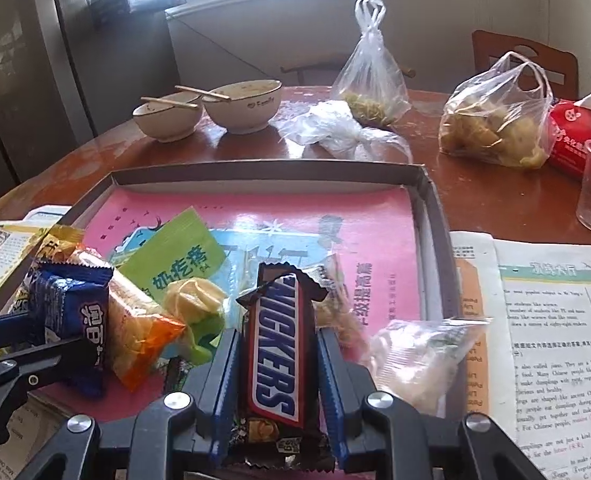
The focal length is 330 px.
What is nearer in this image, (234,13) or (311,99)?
(311,99)

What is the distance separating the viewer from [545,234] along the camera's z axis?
8.76 inches

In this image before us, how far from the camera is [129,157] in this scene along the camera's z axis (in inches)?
17.25

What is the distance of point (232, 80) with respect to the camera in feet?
4.02

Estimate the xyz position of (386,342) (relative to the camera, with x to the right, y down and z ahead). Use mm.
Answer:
(35, 39, 119)

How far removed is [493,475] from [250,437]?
7.3 cm

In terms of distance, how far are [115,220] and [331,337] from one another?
25.0cm

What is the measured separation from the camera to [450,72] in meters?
1.02

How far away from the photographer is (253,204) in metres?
0.27

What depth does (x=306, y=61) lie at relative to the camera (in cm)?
111.7

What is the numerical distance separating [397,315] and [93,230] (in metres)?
0.27

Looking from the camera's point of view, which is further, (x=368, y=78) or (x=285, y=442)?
(x=368, y=78)

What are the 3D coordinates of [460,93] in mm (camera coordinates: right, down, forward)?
(205, -183, 342)

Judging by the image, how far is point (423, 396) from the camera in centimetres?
9.9

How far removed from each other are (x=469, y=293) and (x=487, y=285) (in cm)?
1.6

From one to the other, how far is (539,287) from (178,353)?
9.05 inches

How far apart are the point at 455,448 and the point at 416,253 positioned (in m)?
0.15

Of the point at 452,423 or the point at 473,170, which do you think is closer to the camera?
the point at 452,423

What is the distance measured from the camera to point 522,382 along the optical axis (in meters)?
0.14

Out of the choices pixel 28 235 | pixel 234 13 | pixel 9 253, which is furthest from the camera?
pixel 234 13

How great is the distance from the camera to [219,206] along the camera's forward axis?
0.27m

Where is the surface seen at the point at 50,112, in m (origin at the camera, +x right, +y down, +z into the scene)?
(-0.697, -0.379, 0.698)

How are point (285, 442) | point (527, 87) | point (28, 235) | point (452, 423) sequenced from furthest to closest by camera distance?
point (527, 87), point (28, 235), point (285, 442), point (452, 423)
